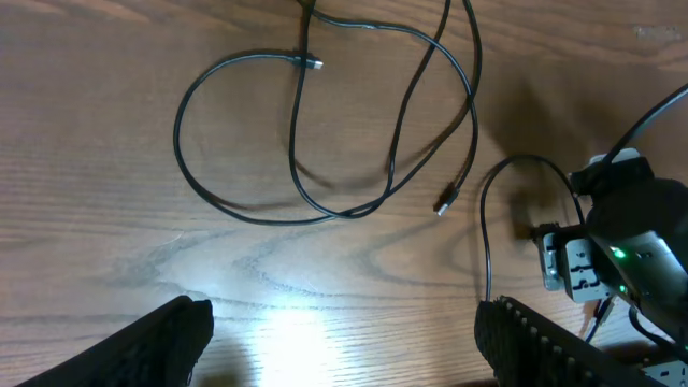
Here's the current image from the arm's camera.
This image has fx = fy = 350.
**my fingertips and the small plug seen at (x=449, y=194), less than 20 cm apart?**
no

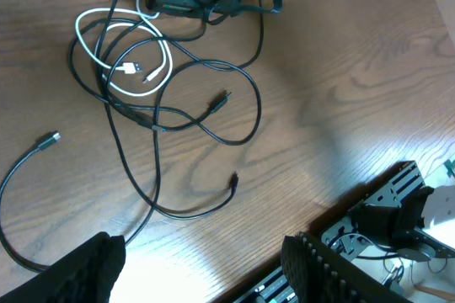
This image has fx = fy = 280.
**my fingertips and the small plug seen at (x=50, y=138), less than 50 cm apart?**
yes

